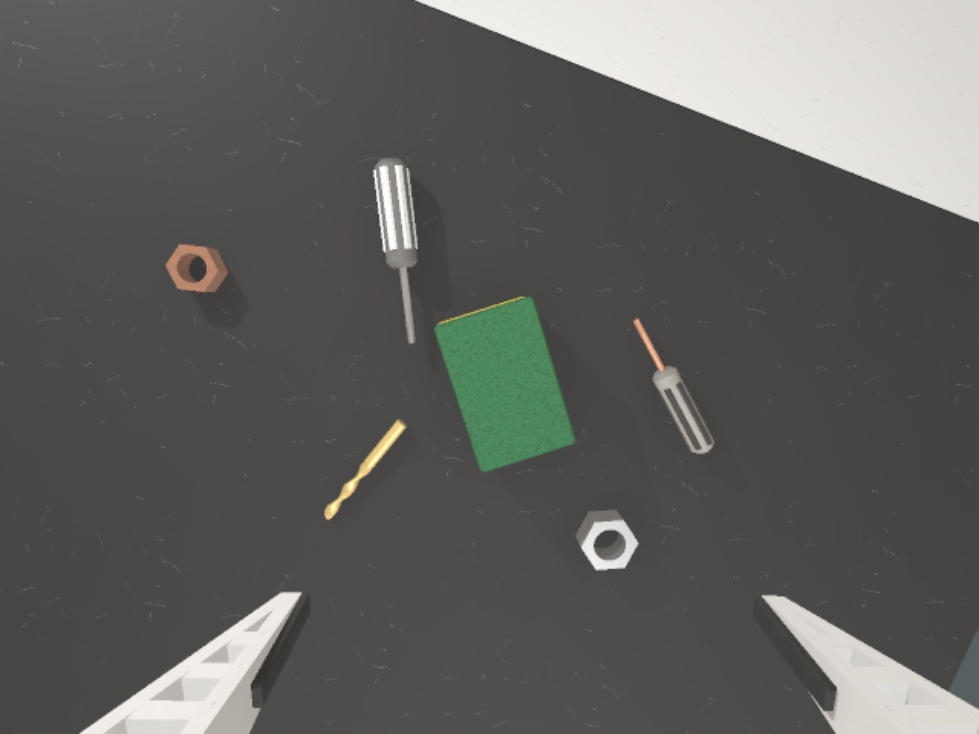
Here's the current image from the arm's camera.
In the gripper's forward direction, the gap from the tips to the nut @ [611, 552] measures 212 mm.
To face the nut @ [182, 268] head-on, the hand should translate 189 mm to the left and 68 mm up.
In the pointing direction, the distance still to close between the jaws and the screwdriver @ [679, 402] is 213 mm.
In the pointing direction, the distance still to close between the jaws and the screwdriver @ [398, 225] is 210 mm.
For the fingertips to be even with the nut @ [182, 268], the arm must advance 214 mm.
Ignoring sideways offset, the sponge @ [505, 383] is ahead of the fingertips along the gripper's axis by 185 mm.
